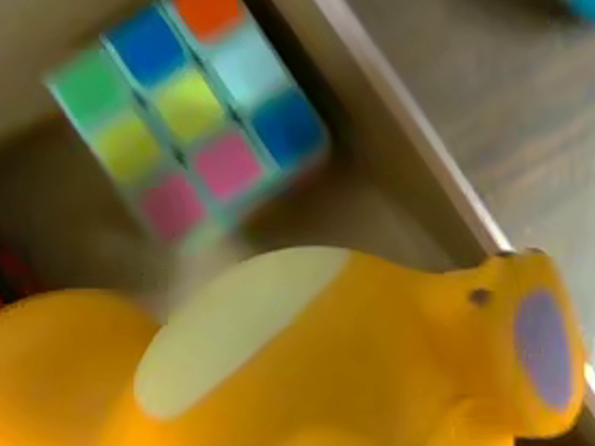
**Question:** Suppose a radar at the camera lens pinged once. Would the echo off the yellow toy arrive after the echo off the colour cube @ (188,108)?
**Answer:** No.

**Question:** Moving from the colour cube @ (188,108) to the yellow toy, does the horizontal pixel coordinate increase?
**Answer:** Yes.

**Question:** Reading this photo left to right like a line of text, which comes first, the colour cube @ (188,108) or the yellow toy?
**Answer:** The colour cube.

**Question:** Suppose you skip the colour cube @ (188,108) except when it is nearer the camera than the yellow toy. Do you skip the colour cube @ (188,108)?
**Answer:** Yes.

